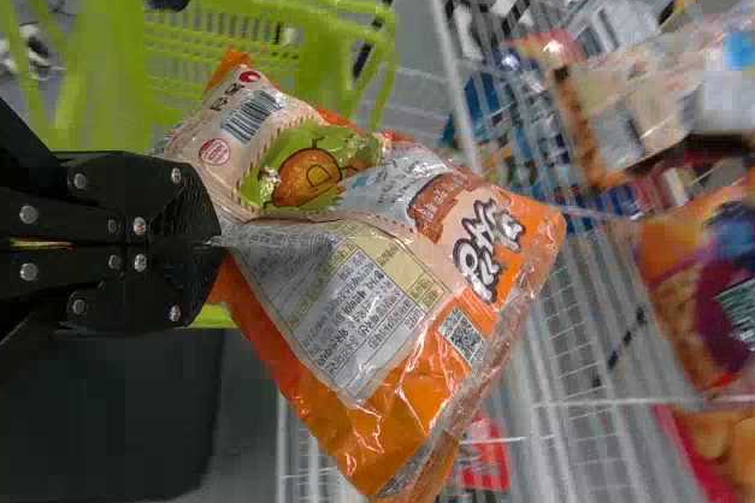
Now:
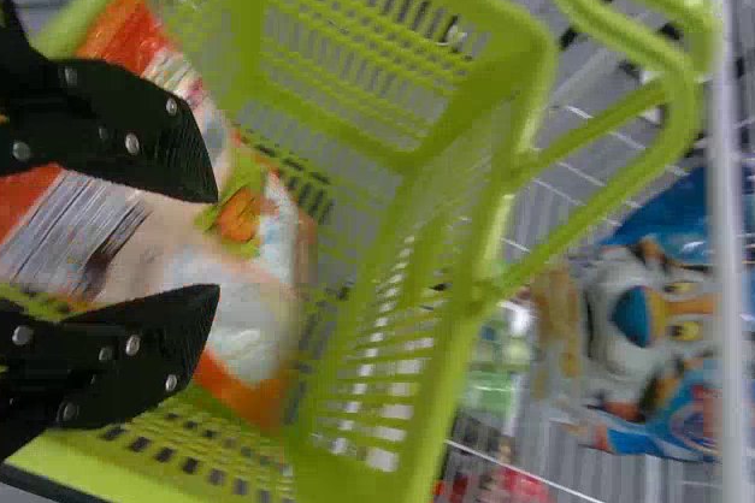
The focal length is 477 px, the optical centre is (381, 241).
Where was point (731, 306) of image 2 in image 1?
[465, 137]
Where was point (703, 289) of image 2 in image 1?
[492, 151]
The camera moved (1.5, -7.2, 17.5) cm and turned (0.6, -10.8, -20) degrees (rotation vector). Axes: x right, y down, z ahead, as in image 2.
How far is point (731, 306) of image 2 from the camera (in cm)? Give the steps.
Same point in image 1: (465, 137)
Lens distortion: small
Corrected for the turn = (465, 137) rotated by (-0.6, 10.8, 20) degrees = (592, 189)
Disparity in x = 592 − 731 = -139 px
Pixels from centre = 592 − 381 = 211 px
Depth = (focal length × move right − pixels from centre × move ahead) / disparity = (477 × 1.5 − 211 × 17.5) / (-139) = (715.5 − 3692.5) / (-139) = -2977 / (-139) = 21.4 cm
